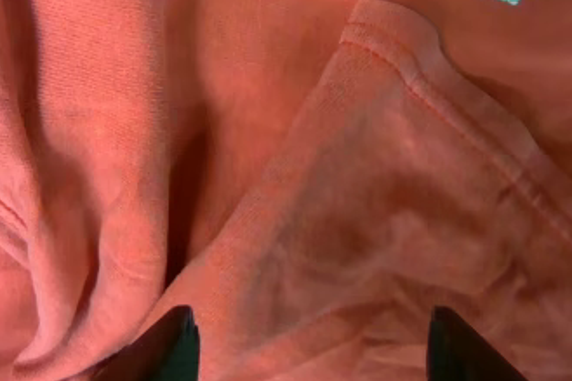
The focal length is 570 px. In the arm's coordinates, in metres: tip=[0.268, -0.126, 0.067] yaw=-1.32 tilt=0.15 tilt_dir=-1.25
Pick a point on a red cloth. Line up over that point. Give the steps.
Red cloth: at (259, 110)
Going straight down, the gripper lands at: (281, 172)
Gap right in the picture: about -0.004 m
Gap up in the picture: about 0.011 m
Picture right, in the arm's axes = (cos(yaw), sin(yaw)) = (cos(-1.32), sin(-1.32)) = (0.248, -0.969)
Picture up, in the arm's axes = (-sin(yaw), cos(yaw)) = (0.969, 0.248)
Move = gap right * picture right + gap up * picture up = -0.004 * (0.248, -0.969) + 0.011 * (0.969, 0.248) = (0.010, 0.007) m
Target = tip + move = (0.268, -0.126) + (0.010, 0.007) = (0.278, -0.119) m
Length of the move = sqrt(0.010^2 + 0.007^2) = 0.012 m
Already lined up (within 0.02 m)? 0.012 < 0.02, so yes
